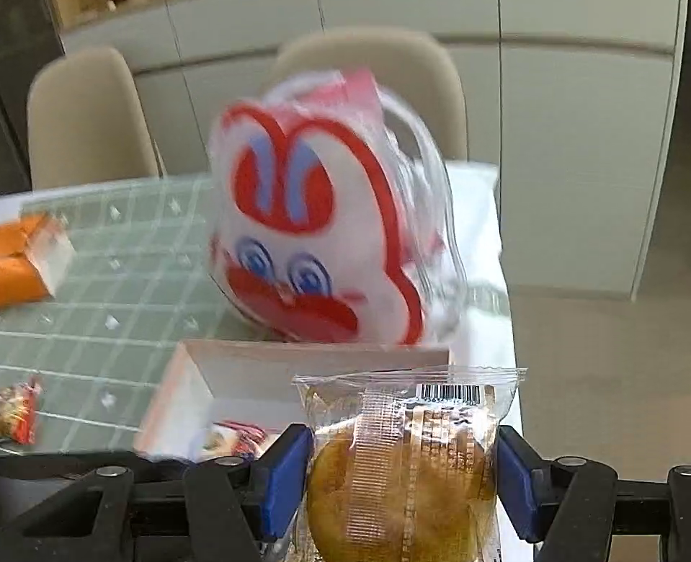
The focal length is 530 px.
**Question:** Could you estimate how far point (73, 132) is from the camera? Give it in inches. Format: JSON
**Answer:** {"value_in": 52}

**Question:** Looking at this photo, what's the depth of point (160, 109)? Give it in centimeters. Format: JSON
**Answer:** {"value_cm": 144}

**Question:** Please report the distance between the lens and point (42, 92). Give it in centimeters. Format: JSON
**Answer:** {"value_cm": 128}

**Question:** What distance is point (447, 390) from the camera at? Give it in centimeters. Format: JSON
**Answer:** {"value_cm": 13}

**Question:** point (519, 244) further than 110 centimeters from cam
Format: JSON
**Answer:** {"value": true}

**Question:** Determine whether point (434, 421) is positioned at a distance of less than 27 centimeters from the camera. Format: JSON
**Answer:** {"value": true}

